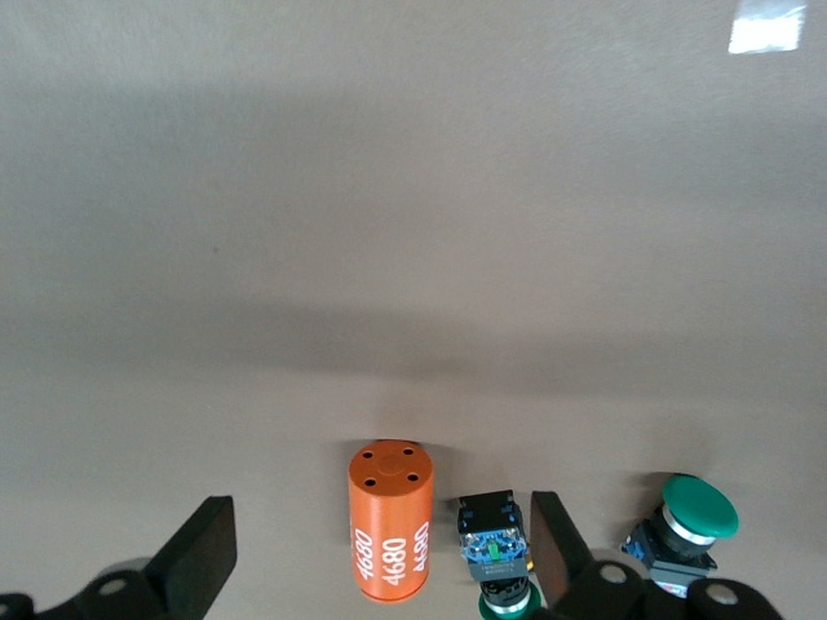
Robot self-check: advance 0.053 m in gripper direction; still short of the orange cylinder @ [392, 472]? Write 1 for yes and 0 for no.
1
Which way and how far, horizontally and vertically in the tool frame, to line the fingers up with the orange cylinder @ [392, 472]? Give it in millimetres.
left: 3 mm / down: 29 mm
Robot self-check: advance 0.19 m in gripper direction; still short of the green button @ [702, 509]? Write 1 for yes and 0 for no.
0
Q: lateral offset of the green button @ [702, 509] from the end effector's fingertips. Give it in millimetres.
right: 161 mm
